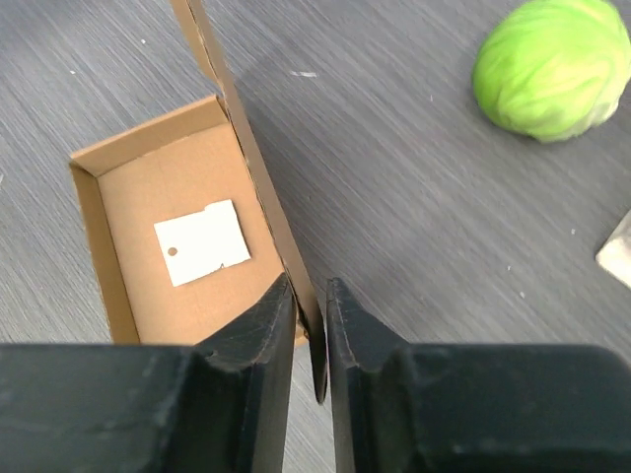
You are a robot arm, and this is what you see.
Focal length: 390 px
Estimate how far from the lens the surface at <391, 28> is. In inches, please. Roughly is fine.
Approx. 13 in.
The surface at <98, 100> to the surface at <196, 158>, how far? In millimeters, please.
Approx. 116 mm.
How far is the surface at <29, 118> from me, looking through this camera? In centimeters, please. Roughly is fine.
Approx. 35 cm.
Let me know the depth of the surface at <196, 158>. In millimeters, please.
Approx. 331 mm.
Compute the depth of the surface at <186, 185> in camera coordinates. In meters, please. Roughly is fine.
Approx. 0.33 m.
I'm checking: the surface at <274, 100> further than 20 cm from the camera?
Yes.
